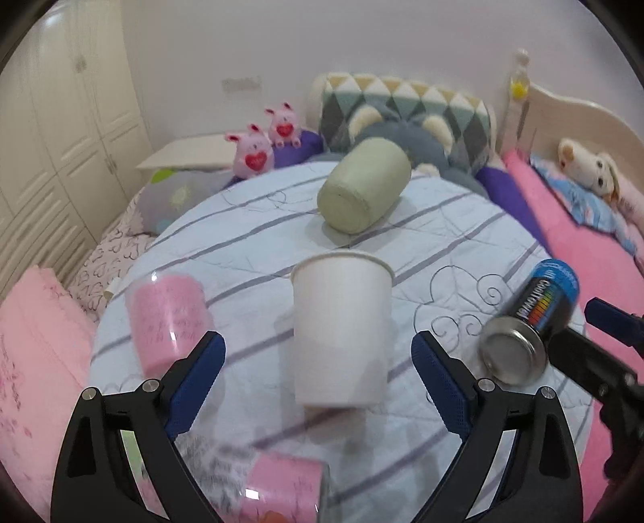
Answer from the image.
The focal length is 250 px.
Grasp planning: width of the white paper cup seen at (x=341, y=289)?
5.8 centimetres

